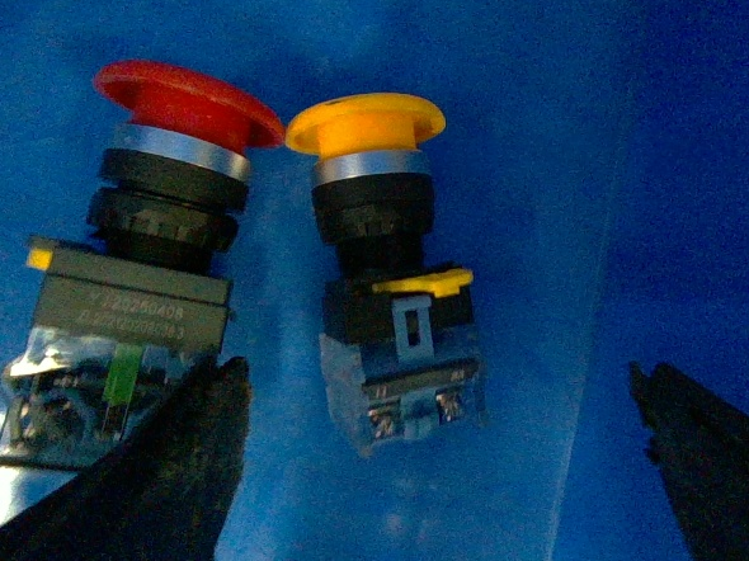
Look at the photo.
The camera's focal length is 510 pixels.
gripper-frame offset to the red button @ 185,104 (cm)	5.7 to the left, 4.4 up, 3.9 forward
